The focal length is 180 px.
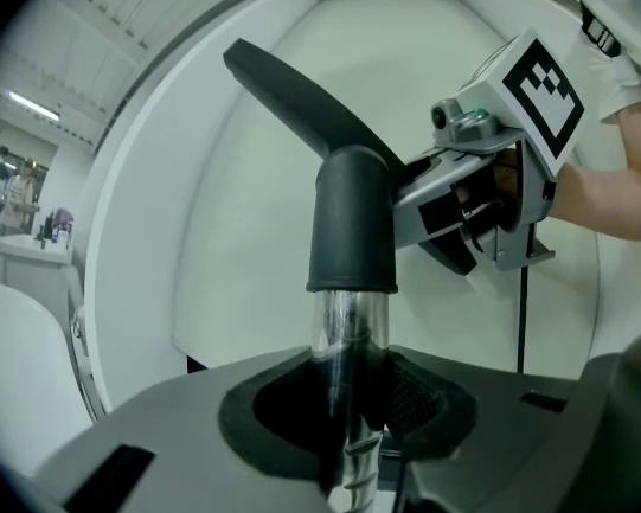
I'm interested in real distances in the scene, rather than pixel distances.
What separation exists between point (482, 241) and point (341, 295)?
0.397ft

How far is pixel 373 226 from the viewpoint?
83mm

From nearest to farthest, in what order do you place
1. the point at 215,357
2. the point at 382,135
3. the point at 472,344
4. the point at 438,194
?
the point at 438,194, the point at 472,344, the point at 382,135, the point at 215,357

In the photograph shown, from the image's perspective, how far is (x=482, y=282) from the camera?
192 mm

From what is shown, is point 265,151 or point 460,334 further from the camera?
point 265,151

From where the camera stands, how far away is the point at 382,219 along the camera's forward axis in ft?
0.28

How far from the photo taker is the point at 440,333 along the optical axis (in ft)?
0.67

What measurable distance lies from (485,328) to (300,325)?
277mm

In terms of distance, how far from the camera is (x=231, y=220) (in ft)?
1.14

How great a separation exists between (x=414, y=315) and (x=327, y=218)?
208mm

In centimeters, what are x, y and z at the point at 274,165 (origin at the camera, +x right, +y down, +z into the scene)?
(-9.4, -18.0, 33.4)

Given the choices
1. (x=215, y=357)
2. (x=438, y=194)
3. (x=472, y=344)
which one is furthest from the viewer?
(x=215, y=357)

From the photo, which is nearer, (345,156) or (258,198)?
(345,156)

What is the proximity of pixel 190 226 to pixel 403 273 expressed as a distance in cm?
43.1

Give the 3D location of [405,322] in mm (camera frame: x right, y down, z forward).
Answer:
(117, 93, 222)

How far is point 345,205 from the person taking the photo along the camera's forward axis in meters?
0.09

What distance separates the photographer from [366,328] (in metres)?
0.07

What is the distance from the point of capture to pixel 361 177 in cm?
8.8

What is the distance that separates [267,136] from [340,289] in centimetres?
41.5

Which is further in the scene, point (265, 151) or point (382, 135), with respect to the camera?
point (265, 151)

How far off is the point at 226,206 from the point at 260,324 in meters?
0.25

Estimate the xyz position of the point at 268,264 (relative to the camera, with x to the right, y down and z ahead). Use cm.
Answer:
(-9.0, 1.4, 30.5)

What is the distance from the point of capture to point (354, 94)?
0.30 meters
